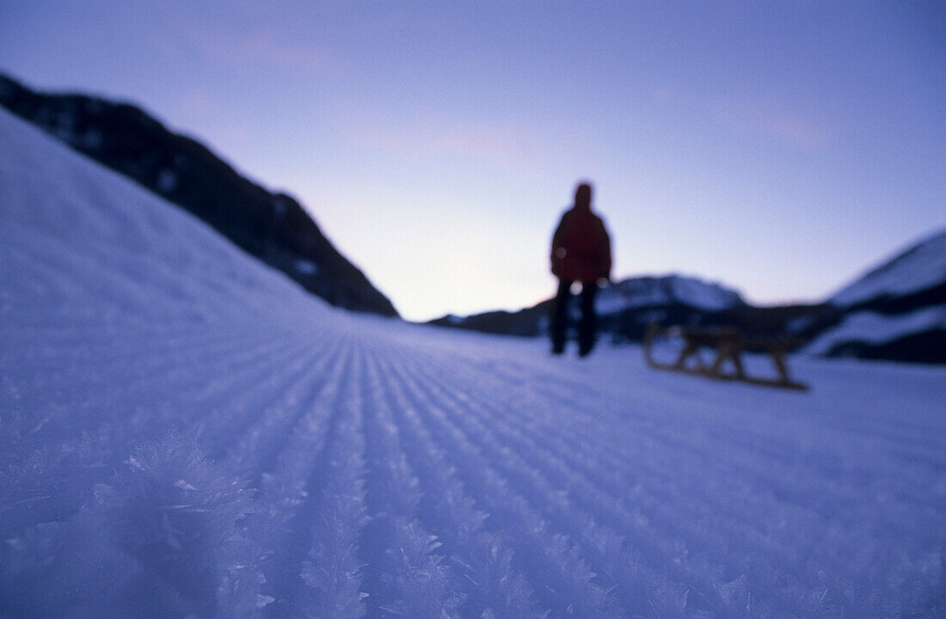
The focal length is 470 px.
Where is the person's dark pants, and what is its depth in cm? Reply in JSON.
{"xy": [563, 317], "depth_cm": 495.1}
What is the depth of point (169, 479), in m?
1.163
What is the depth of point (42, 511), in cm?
117.1
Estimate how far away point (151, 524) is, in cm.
114.9
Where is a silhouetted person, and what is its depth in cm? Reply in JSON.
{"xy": [578, 266], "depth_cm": 473.9}
